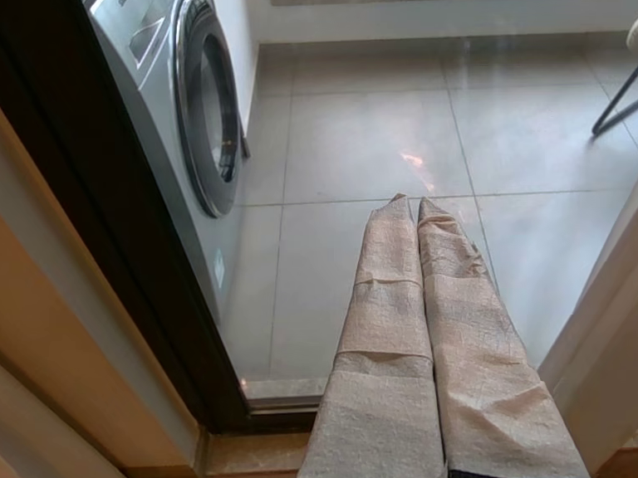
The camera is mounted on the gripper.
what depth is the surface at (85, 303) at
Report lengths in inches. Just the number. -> 28.3
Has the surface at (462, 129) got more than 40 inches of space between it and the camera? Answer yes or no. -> yes
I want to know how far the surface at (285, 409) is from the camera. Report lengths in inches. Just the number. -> 45.4
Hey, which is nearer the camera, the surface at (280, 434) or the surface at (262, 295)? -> surface at (280, 434)
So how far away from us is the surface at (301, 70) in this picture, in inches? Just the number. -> 79.3
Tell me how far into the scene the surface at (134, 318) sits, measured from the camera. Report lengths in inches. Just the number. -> 32.7
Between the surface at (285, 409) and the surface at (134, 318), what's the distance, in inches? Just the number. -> 17.9
